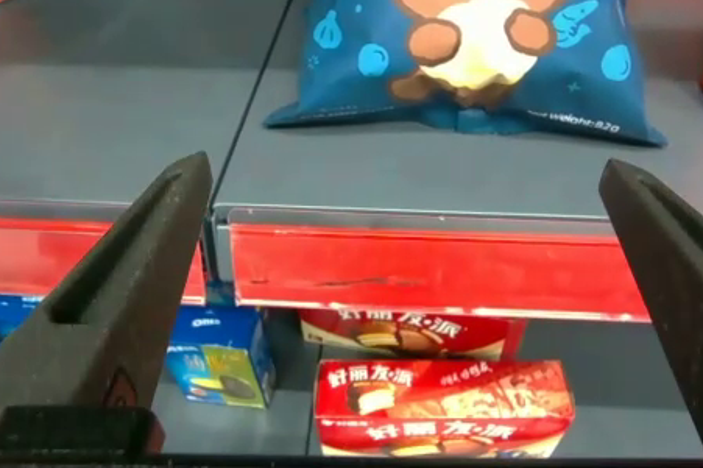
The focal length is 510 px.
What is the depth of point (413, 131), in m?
0.274
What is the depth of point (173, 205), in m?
0.102
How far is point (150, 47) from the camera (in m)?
0.346
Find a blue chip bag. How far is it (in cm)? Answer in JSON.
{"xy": [471, 38], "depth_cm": 22.2}
